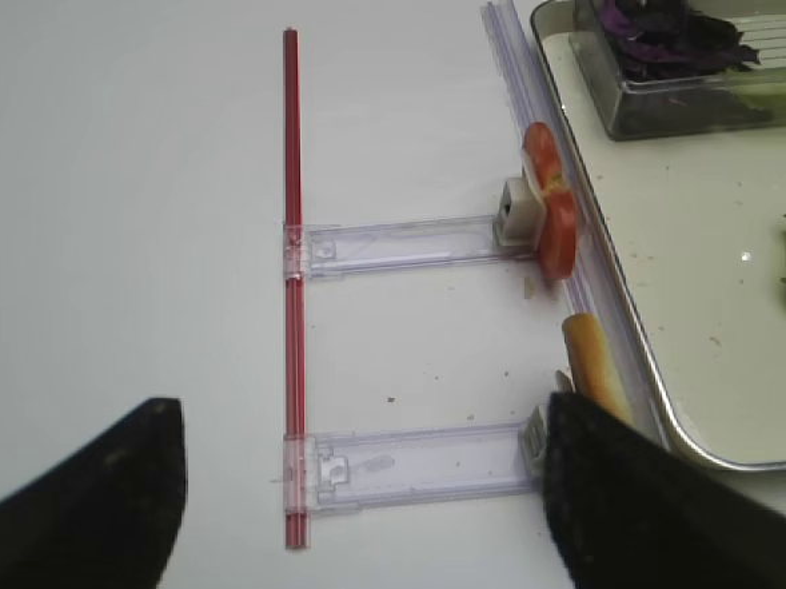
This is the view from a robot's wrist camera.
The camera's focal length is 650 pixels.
Prompt: Tell me if the tool tip is pointed at the red strip @ [295, 301] with no more than 4 centimeters of miss. Yes or no?
Response: No.

